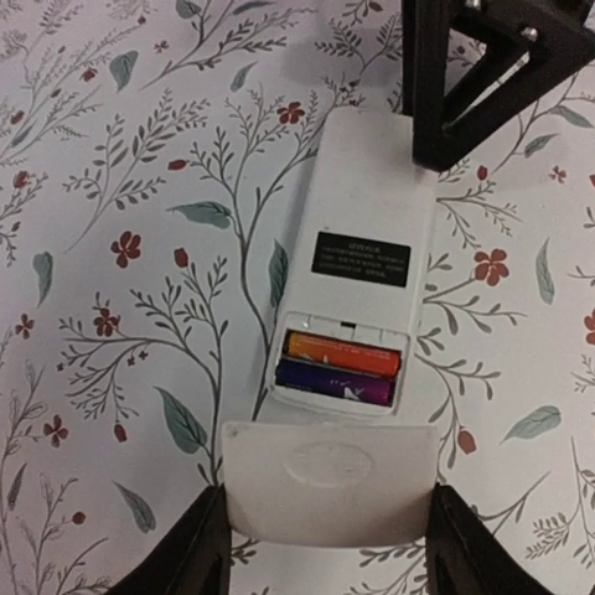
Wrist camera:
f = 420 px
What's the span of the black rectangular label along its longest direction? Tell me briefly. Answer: It's about 3.7 cm long.
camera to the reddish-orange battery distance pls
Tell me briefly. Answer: 15.8 cm, roughly.
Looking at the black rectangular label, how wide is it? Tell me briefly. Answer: Somewhere near 1.6 cm.
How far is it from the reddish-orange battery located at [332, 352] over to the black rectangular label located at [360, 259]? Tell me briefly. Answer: 3.7 cm
